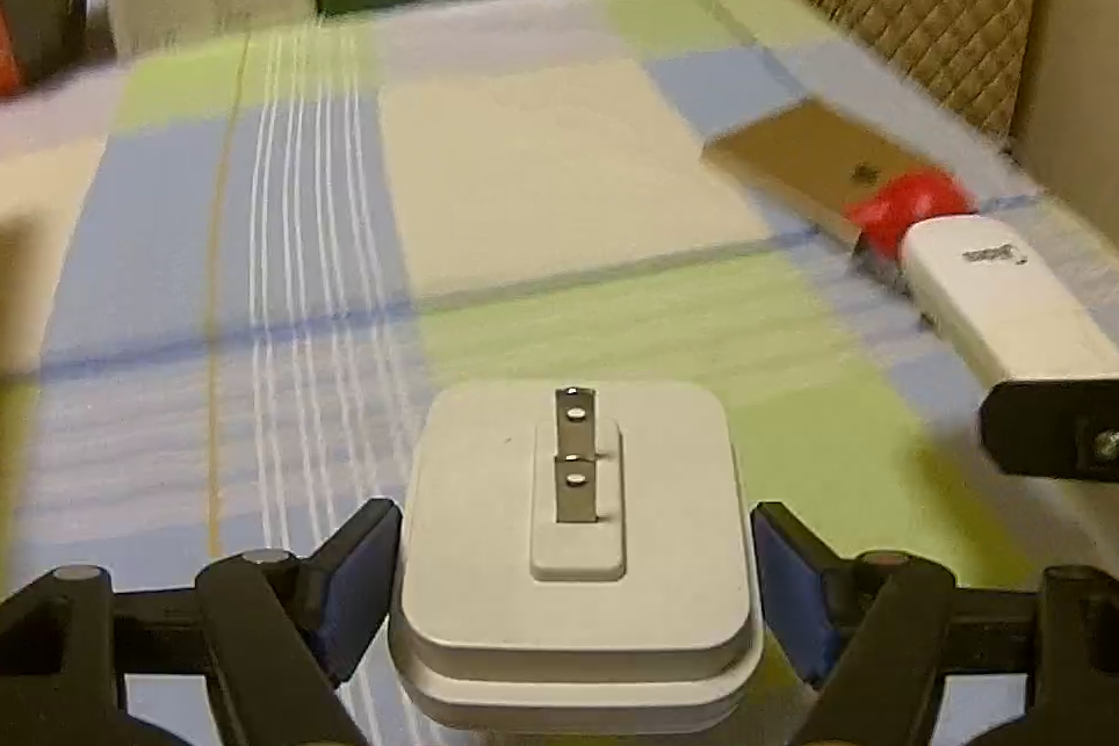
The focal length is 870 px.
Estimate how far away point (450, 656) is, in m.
0.119
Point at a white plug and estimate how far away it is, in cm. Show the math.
Pixel: (576, 553)
Edge pixels: (402, 556), (752, 558)
Apparent size = sqrt((752 - 402)^2 + (558 - 556)^2) = 350 px
Physical size ≈ 5.4 cm
Depth = focal length * physical size / apparent size = 870 * 5.4 / 350 = 13.4 cm
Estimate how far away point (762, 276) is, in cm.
32.7
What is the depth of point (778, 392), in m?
0.280
